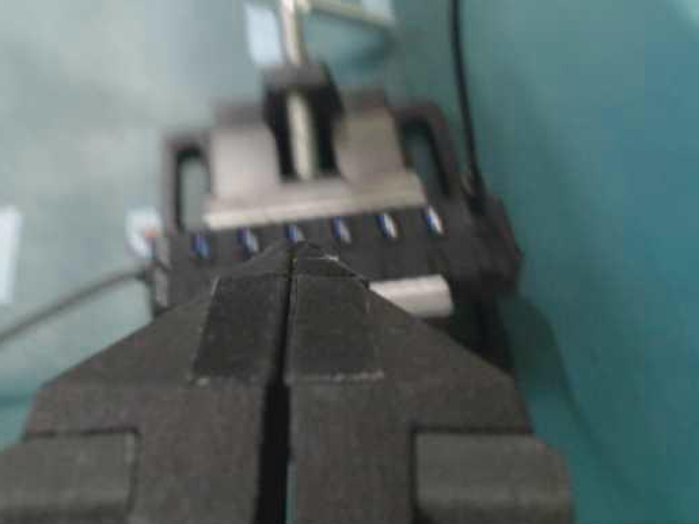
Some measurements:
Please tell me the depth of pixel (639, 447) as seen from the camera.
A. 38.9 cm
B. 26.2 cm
A.
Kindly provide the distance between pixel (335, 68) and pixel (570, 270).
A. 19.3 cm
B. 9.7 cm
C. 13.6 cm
A.
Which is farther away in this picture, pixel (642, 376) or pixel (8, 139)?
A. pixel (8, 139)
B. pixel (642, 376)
A.
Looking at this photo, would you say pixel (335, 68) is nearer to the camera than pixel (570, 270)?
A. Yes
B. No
B.
